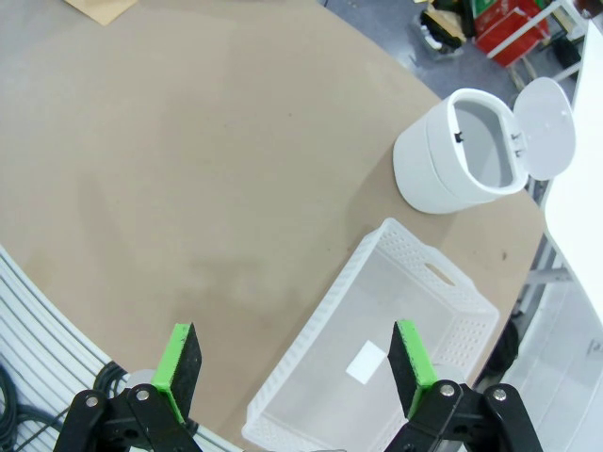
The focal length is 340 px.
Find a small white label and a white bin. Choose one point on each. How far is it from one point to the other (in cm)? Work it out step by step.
Small white label: pixel (366, 363), depth ≈ 42.4 cm
White bin: pixel (432, 169), depth ≈ 38.0 cm
Gap in the image plane ≈ 25.5 cm
Depth gap = 42.4 − 38.0 = 4.4 cm
Total distance = √(gap in the image plane² + depth gap²) = √(25.5² + 4.4²) = 25.9 cm
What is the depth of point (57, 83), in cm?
36.8
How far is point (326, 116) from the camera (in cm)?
45.5
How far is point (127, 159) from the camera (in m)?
0.38
